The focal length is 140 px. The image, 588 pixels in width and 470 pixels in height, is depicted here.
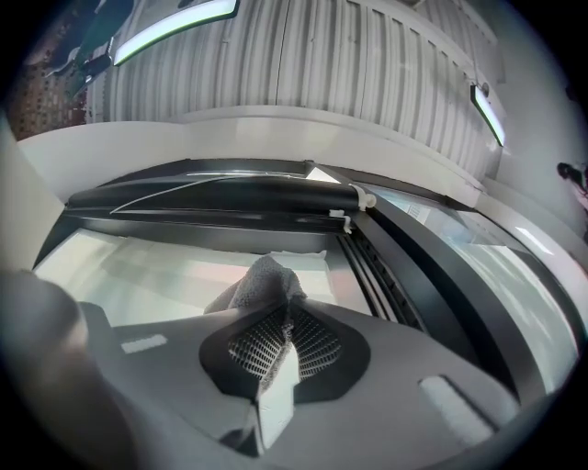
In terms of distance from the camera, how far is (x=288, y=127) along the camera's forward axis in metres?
0.774

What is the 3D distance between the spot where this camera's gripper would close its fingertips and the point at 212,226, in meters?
0.115

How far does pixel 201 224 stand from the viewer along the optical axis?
0.490 feet

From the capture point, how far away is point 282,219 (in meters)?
0.157

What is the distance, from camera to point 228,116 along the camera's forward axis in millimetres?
731

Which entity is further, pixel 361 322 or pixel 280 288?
pixel 280 288

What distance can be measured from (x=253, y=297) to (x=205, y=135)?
3.792 ft

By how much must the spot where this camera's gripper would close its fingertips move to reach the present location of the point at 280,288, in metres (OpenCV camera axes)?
(-0.003, -0.006, 0.002)

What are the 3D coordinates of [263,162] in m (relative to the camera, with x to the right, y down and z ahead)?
(-0.185, -0.444, 0.816)

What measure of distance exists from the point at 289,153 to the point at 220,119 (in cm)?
54.0

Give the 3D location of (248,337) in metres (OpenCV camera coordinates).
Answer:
(-0.025, 0.060, 0.065)

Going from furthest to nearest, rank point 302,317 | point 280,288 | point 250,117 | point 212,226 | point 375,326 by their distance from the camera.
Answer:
1. point 250,117
2. point 212,226
3. point 280,288
4. point 302,317
5. point 375,326

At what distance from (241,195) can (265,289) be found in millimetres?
112

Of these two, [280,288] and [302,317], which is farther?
[280,288]

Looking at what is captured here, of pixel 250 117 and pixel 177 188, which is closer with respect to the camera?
pixel 177 188

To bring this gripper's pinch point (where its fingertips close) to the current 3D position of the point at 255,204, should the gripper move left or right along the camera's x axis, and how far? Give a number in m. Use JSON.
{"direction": "left", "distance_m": 0.036}

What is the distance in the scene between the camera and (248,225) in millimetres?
153

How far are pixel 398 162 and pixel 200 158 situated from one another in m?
1.499

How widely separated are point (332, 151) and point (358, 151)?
0.196m

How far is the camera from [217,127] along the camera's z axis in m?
0.750

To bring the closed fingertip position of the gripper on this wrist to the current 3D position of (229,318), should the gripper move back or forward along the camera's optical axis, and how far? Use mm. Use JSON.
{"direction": "back", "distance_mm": 38}

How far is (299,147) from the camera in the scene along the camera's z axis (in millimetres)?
842

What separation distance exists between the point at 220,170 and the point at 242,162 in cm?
14.9

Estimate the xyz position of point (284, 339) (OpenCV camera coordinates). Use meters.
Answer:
(-0.007, 0.091, 0.100)

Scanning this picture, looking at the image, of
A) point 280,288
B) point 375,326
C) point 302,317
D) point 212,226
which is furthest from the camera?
point 212,226

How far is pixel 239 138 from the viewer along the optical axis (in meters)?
0.800

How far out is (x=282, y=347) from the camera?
98mm
